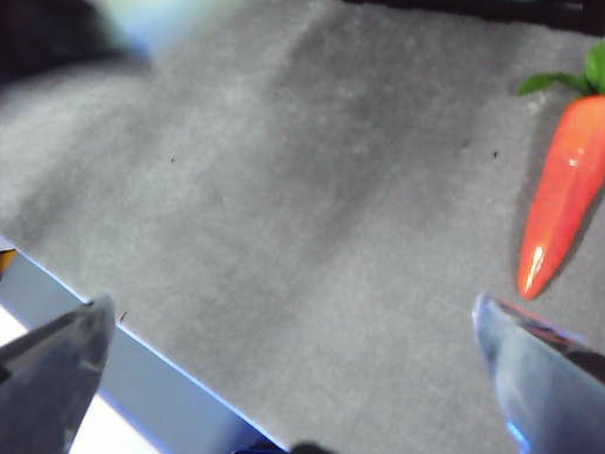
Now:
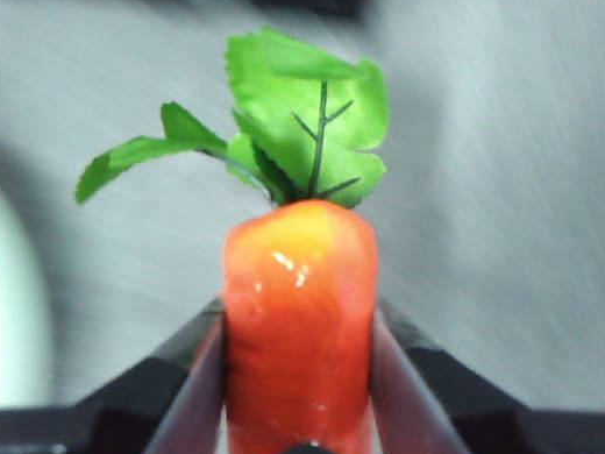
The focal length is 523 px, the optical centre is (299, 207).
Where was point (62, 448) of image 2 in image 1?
on the gripper
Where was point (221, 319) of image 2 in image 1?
on the gripper
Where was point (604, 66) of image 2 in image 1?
out of view
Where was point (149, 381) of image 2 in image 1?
on the gripper
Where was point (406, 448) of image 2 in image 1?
on the gripper
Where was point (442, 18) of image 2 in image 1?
out of view
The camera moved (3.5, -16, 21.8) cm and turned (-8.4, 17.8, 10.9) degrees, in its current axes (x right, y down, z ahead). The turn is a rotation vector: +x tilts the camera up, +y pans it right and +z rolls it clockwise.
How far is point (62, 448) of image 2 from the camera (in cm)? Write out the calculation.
Same point in image 1: it moves with the camera, so can't triangulate
Depth ≈ 5.3 cm
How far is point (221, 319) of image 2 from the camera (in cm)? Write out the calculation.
Same point in image 1: it moves with the camera, so can't triangulate
Depth ≈ 11.5 cm
